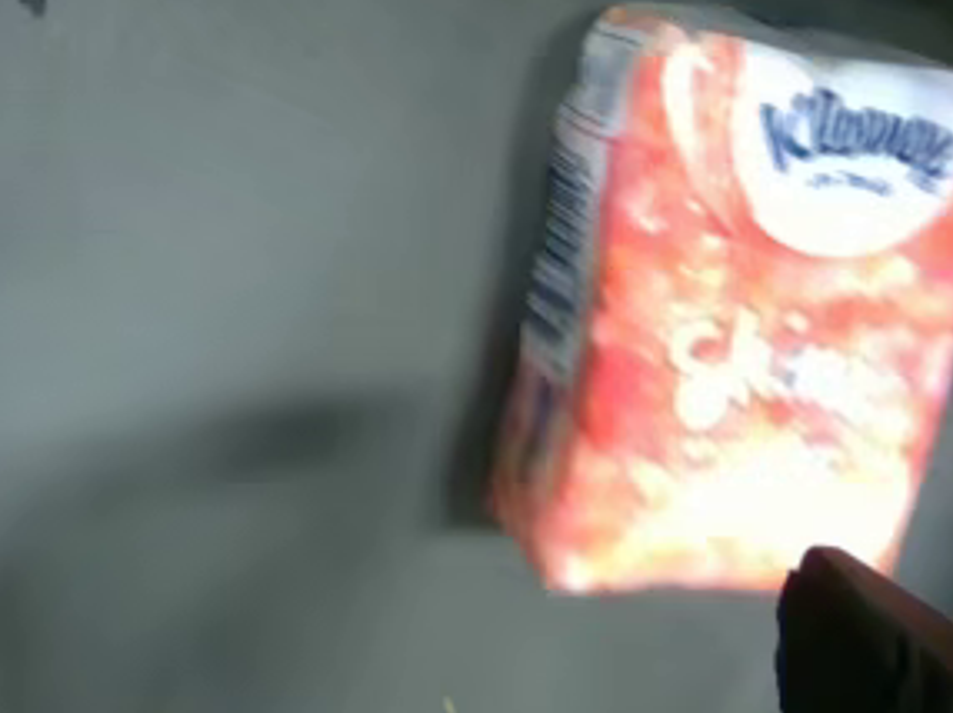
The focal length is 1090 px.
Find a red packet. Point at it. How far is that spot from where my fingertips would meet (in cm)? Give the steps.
Where the fingertips would meet: pixel (327, 614), depth ≈ 9.5 cm
Red packet: pixel (781, 174), depth ≈ 12.8 cm
Ahead = object depth − fingertip depth = 12.8 − 9.5 = 3.3 cm
Right of the fingertips ≈ 5.4 cm
Down from the fingertips ≈ -4.0 cm
Distance = √(ahead² + right² + down²) = √(3.3² + 5.4² + (-4.0)²) = 7.5 cm
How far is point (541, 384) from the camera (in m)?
0.144
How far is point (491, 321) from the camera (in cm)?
15.2
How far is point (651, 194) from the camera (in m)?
0.128
